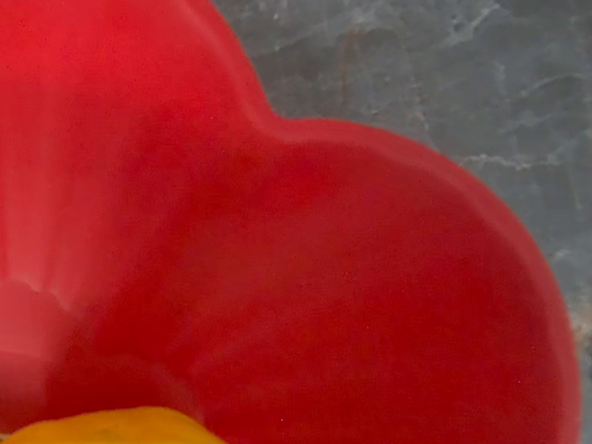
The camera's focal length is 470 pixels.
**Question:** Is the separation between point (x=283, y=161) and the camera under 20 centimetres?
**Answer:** Yep

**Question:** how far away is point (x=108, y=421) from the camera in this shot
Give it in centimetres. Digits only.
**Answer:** 7.7

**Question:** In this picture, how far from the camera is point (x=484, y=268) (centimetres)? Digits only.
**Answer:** 9.5

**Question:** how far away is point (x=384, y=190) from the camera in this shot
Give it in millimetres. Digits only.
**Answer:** 89

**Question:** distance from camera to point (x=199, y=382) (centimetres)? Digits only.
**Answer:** 11.6

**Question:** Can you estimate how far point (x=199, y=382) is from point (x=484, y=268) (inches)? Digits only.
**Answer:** 2.6

